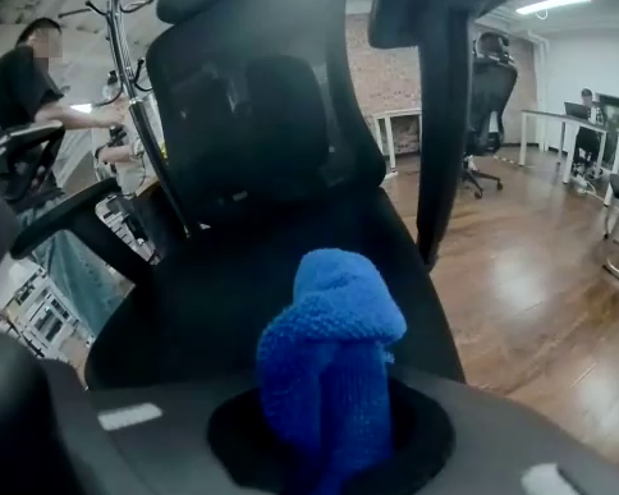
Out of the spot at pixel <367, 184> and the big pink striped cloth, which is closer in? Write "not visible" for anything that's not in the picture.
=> not visible
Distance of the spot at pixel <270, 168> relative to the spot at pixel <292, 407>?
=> That's roughly 38.2 cm.
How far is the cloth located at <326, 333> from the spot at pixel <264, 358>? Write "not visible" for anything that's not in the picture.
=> Close to 2.6 cm.
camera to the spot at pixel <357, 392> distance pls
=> 5.8 cm, roughly.
